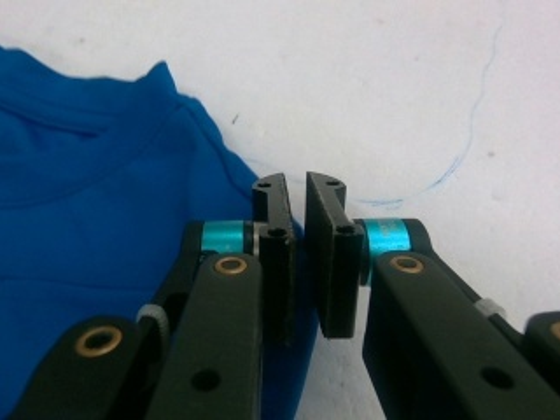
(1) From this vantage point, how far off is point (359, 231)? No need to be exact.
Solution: about 8 centimetres
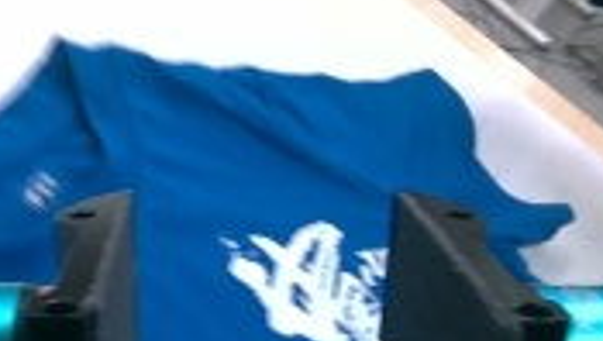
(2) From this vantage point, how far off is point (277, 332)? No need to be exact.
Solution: about 24 centimetres
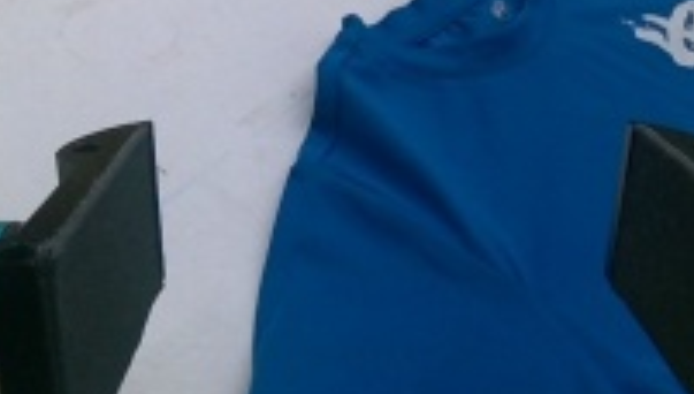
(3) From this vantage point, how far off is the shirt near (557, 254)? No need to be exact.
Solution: about 25 centimetres
